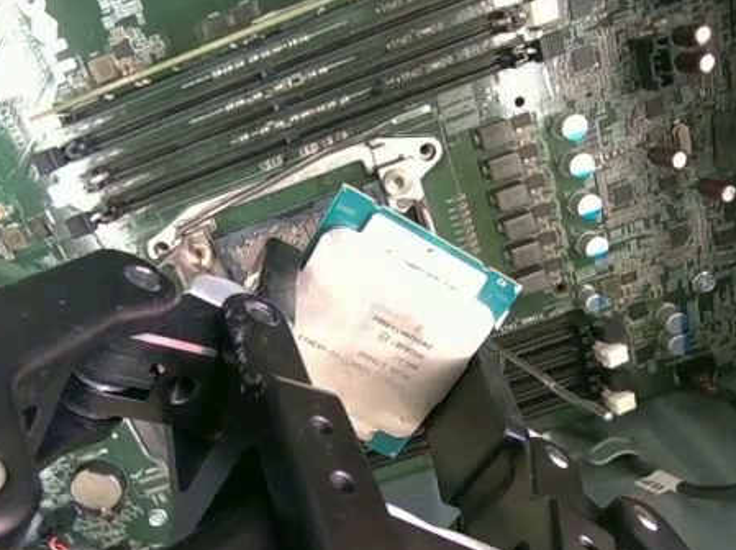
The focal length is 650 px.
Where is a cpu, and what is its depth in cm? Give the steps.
Location: (399, 329)
Opposite edges: (297, 279), (460, 374)
Size in pixels = sqrt((460 - 297)**2 + (374 - 279)**2) = 189 px
Real size ~ 4.3 cm
Depth = focal length * real size / size in pixels = 650 * 4.3 / 189 = 14.8 cm
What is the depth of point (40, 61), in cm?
19.7
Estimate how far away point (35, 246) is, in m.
0.222
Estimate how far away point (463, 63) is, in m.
0.199
